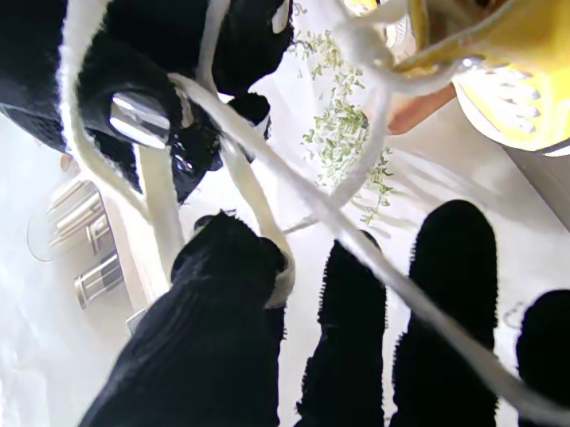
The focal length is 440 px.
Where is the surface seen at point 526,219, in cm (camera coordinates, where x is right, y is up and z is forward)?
(26.1, -0.6, 44.7)

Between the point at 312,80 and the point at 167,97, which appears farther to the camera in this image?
the point at 312,80

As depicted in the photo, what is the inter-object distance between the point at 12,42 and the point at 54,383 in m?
0.751

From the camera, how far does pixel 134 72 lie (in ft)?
0.427

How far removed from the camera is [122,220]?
2.355 feet

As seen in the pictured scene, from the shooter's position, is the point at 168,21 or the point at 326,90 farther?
the point at 326,90

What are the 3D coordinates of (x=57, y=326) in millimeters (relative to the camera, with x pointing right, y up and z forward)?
(-374, -188, 750)

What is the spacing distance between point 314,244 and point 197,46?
436 millimetres

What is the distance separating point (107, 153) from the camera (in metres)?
0.148

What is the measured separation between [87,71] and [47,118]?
24mm

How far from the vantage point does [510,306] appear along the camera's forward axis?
44.1 cm

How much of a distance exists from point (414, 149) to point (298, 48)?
237 millimetres

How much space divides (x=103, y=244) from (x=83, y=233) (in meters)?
0.051

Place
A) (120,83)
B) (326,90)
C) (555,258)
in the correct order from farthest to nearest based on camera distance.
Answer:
(326,90)
(555,258)
(120,83)

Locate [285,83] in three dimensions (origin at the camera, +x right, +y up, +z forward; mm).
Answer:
(2, 186, 638)

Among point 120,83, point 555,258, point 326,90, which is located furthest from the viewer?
point 326,90

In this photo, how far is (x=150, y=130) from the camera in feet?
0.445

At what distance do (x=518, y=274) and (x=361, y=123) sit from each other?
27.0 centimetres

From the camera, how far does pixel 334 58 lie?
60.6 cm

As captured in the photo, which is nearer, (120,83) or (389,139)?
(120,83)

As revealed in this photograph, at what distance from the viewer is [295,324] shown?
1.847 feet

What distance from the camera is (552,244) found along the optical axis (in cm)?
42.9

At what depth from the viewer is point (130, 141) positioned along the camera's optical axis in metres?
0.141
